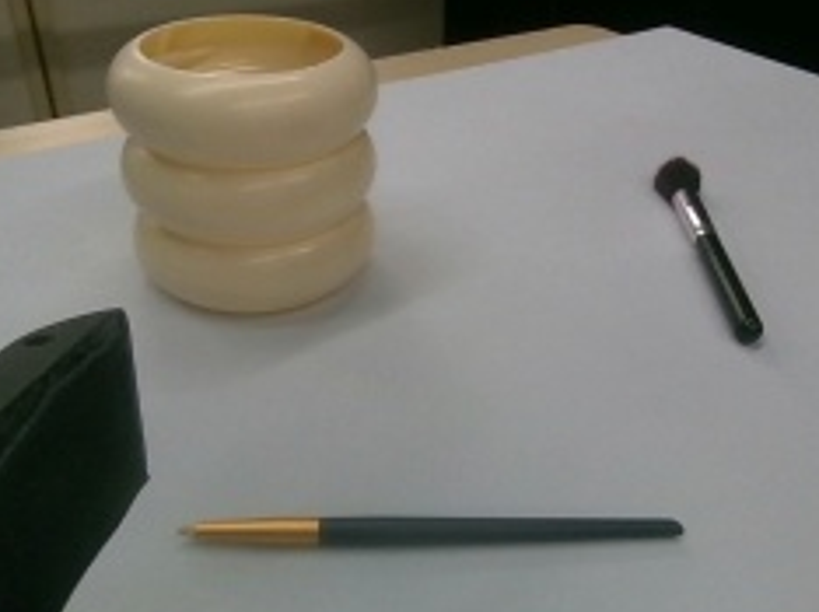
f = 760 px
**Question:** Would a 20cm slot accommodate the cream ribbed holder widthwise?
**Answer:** yes

